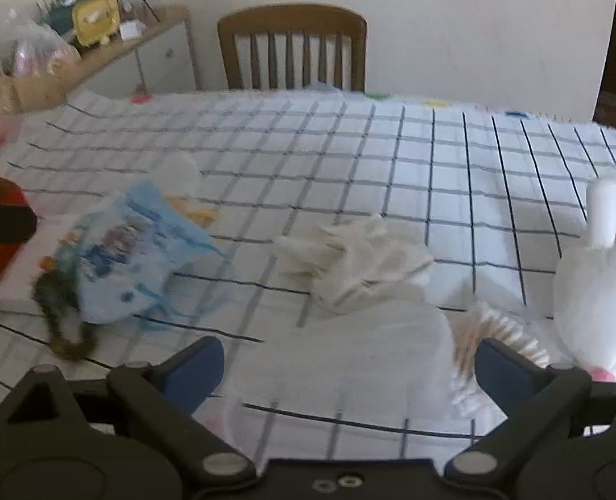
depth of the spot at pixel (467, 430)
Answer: 20.8cm
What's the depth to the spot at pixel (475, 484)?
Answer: 5.1cm
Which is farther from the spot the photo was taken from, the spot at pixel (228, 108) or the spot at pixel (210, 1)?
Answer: the spot at pixel (210, 1)
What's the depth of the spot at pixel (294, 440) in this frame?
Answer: 21.8cm
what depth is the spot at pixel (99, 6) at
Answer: 89.9cm
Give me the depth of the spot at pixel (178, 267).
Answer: 30.1cm
